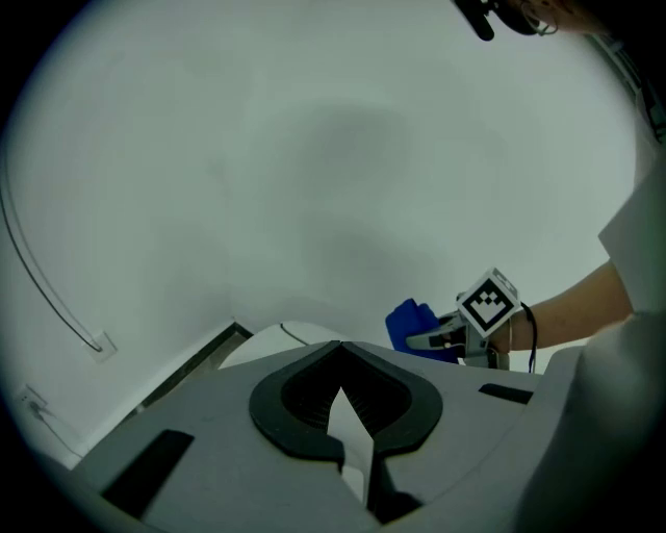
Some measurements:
How far is the spot at column 202, row 253 from me, looking through this camera?
=> 19.7 in
how much further is the spot at column 259, row 299 than the spot at column 391, row 230 from the cam
=> 9.5 in
Tell me the distance between the camera and the spot at column 462, row 159.
=> 11.3 in
If you stretched a string from the spot at column 210, row 267 straight to the spot at column 462, row 159, how long would it be?
=> 36.7 in
